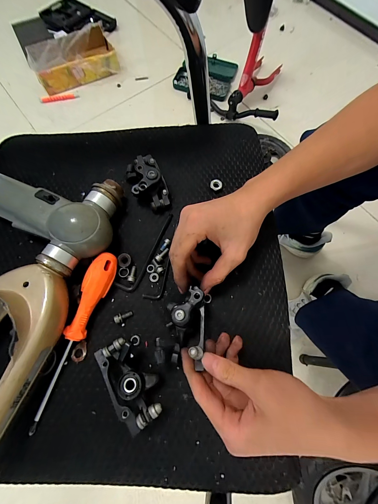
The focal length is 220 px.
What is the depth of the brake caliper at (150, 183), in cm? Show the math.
Endpoints: (136, 156), (161, 210)
Real size ≈ 8.2 cm
Size in pixels = √((161 - 136)² + (210 - 156)²) = 60 px
Depth = focal length · real size / size in pixels = 220 · 8.2 / 60 = 30.1 cm
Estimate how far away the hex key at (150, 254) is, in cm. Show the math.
Endpoints: (172, 214), (115, 286)
Real size ≈ 12.2 cm
Size in pixels = √((172 - 115)² + (286 - 214)²) = 92 px
Depth = focal length · real size / size in pixels = 220 · 12.2 / 92 = 29.2 cm
